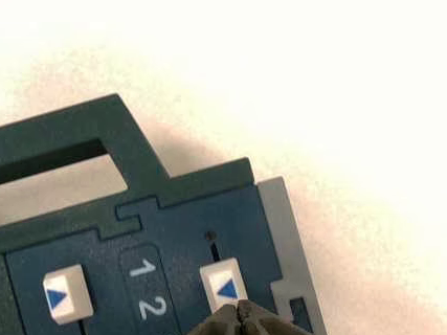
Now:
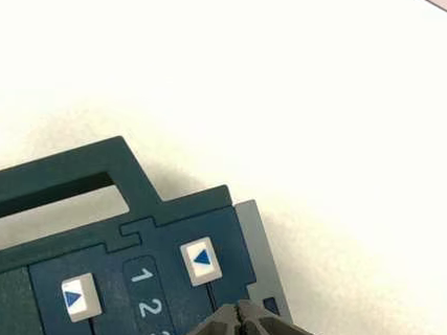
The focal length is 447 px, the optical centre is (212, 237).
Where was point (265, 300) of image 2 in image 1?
[292, 301]
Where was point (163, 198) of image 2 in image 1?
[171, 173]
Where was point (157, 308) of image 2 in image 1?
[161, 308]
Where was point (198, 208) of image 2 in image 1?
[212, 187]
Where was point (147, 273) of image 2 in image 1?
[148, 266]
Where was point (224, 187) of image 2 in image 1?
[245, 161]
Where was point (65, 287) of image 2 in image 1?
[48, 284]
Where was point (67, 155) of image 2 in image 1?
[50, 117]
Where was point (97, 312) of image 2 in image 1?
[88, 313]
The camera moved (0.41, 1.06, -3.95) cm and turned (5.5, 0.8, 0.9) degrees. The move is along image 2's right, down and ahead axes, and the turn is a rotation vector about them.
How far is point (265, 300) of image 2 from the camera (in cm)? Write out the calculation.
In image 1: (292, 301)
Lens distortion: small
Corrected for the turn = (292, 301) rotated by (-5.5, -0.8, -0.9) degrees = (288, 344)
Parallax in y = 344 - 300 = 44 px
Pixels from centre = 344 - 237 = 107 px
Depth = (focal length * move down - pixels from centre * move ahead) / parallax = (447 * 1.06 - 107 * (-3.95)) / 44 = (473.82 - (-422.65)) / 44 = 896.47 / 44 = 20.4 cm
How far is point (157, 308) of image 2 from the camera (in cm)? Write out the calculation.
In image 1: (161, 308)
Lens distortion: small
Corrected for the turn = (161, 308) rotated by (-5.5, -0.8, -0.9) degrees = (155, 354)
Parallax in y = 354 - 308 = 46 px
Pixels from centre = 354 - 237 = 117 px
Depth = (focal length * move down - pixels from centre * move ahead) / parallax = (447 * 1.06 - 117 * (-3.95)) / 46 = (473.82 - (-462.15)) / 46 = 935.97 / 46 = 20.3 cm
